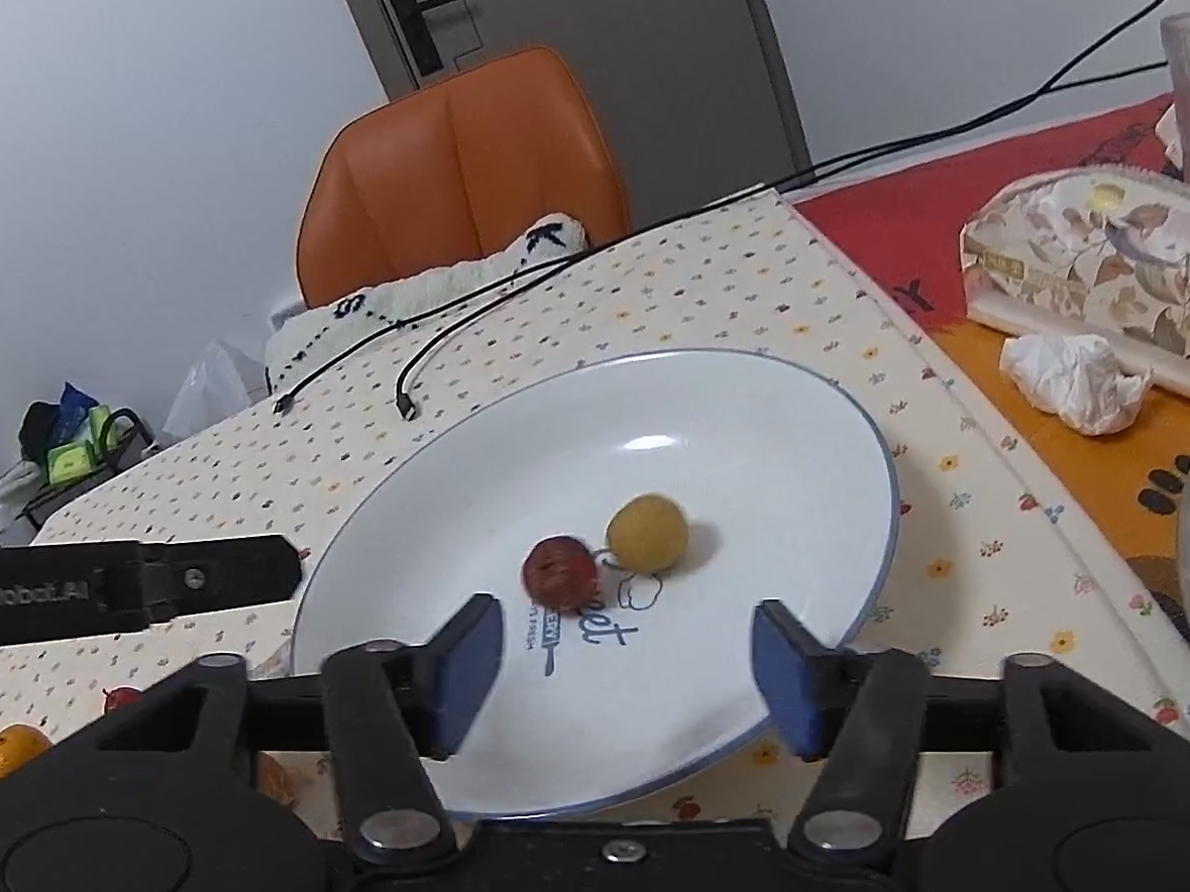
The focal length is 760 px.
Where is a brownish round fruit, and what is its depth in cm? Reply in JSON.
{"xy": [559, 569], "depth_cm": 24.7}
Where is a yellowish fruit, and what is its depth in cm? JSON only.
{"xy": [649, 533], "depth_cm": 24.8}
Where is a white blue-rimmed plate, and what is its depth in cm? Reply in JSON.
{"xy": [610, 701], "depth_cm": 21.9}
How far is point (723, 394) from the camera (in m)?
0.29
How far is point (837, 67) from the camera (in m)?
1.36
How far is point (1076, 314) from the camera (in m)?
0.26
